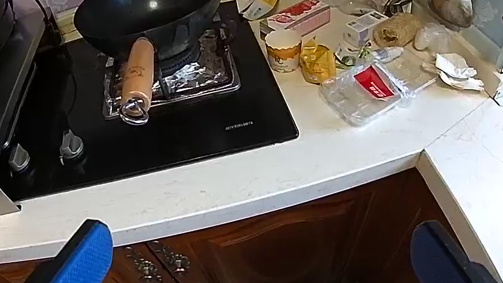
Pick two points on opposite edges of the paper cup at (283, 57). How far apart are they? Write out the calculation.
True size ≈ 7.0 cm
Edge pixels: (283, 30), (283, 73)
Apparent size = 73 − 30 = 43 px
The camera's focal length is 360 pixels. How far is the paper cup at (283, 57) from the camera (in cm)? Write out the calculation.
Distance from the camera = focal length × true size ÷ apparent size = 360 × 7.0 ÷ 43 = 58.6 cm
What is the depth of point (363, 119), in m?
0.474
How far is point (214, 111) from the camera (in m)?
0.510
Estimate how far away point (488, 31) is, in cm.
47.2
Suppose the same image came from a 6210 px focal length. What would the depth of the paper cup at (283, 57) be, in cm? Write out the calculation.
Distance from the camera = focal length × true size ÷ apparent size = 6210 × 7.0 ÷ 43 = 1010.9 cm
